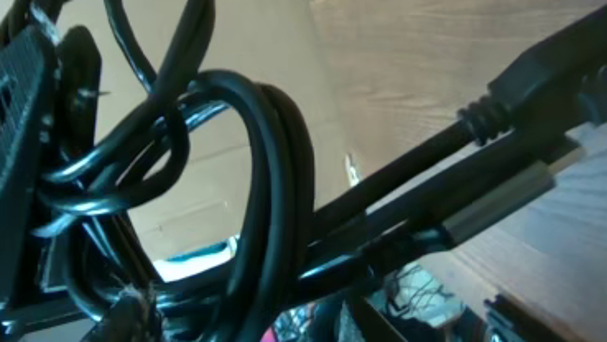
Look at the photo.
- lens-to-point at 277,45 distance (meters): 0.866
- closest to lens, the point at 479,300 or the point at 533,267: point at 533,267
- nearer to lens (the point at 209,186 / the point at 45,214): point at 45,214
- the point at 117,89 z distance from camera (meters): 0.816
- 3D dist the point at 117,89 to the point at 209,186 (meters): 0.218
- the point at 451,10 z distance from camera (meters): 0.465
